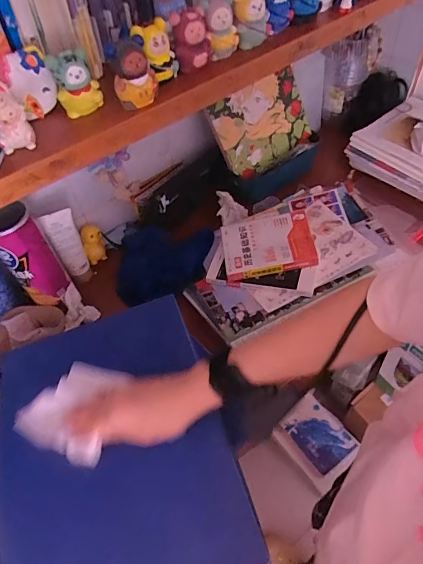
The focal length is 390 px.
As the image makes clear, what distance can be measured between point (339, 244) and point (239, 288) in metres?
0.182

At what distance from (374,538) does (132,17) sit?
0.536 metres

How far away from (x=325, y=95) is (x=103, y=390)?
0.784m

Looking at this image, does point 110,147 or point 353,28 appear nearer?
point 110,147

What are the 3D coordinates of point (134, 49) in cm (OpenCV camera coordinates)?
(-6.7, -20.3, 34.5)

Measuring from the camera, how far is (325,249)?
2.141 ft

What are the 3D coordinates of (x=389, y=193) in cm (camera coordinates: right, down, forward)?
(35.5, -17.7, 78.6)

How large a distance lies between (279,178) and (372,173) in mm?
188

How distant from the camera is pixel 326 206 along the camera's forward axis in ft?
2.314

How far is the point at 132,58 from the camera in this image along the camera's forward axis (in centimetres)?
34.4

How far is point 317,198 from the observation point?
0.721 meters

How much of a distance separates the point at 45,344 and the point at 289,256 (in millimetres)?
371

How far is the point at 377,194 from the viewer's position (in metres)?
0.787

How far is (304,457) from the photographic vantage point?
1.184 meters

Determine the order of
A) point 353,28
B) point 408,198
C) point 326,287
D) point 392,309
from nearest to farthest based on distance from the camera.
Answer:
point 392,309 → point 353,28 → point 326,287 → point 408,198

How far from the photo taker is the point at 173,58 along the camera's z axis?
388mm

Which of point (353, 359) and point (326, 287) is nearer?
point (353, 359)

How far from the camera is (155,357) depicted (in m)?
0.527

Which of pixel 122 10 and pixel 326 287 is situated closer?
pixel 122 10

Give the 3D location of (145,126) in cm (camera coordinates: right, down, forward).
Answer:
(-6.2, -14.6, 37.0)

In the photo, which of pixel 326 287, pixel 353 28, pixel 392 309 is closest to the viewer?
pixel 392 309

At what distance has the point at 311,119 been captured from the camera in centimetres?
96.7

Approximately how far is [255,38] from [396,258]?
37.7 cm
